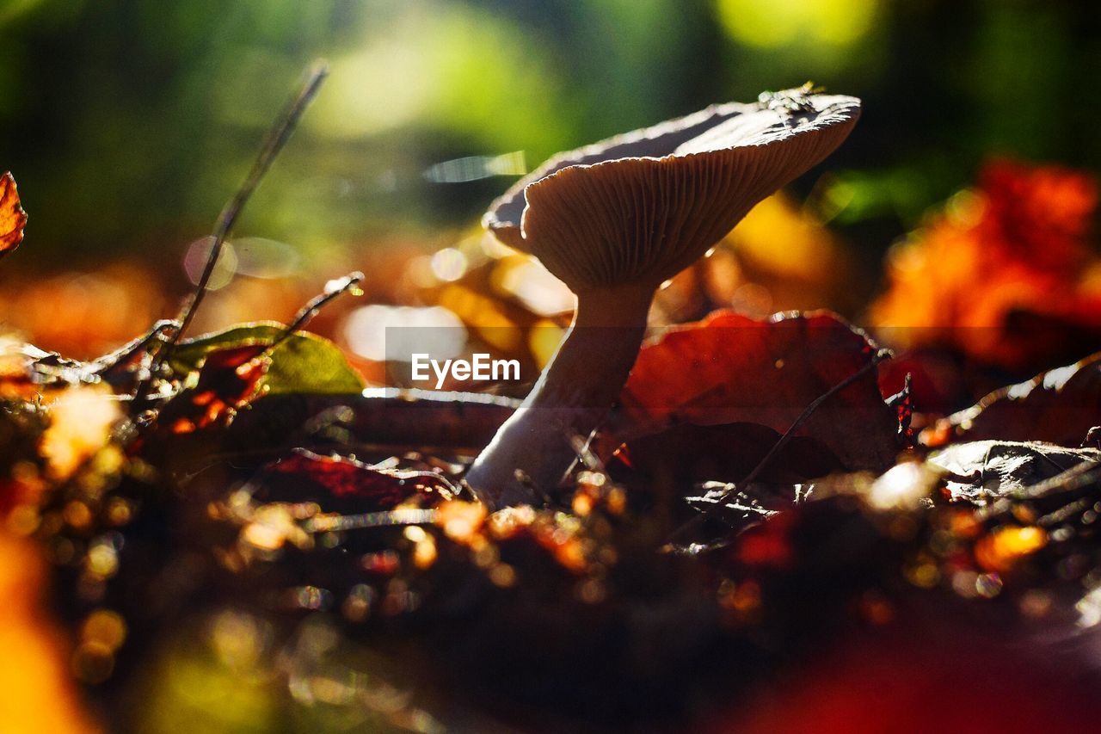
Estimate the actual length of the mushroom stem. No need to be exact. Tell me briefly.
The estimated length of the mushroom stem is 4 centimetres.
Can you tell how far the green leaf at (287, 360) is from the camera? No need to be exact. Tell me briefly.
The estimated depth of the green leaf at (287, 360) from the camera is 18 centimetres.
From this photo, how wide is the mushroom stem? No need to be exact. Tell me briefly.
Width-wise, the mushroom stem comes in at 1 centimetre.
